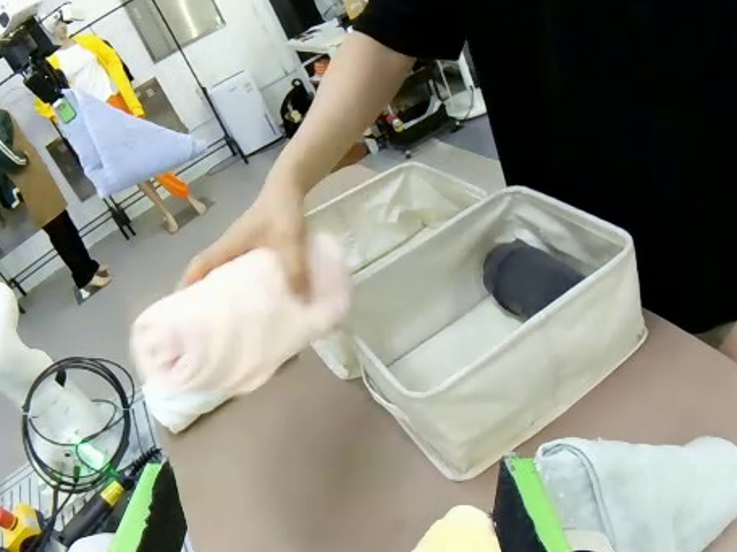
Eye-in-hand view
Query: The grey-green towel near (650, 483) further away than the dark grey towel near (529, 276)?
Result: no
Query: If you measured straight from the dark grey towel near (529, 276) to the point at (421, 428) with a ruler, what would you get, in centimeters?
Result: 23.0 centimeters
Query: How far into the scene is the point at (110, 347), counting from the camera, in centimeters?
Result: 292.5 centimeters
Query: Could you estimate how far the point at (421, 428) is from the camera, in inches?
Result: 21.3 inches
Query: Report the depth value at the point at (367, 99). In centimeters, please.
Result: 66.8 centimeters
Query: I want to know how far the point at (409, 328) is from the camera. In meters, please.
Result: 0.730 meters
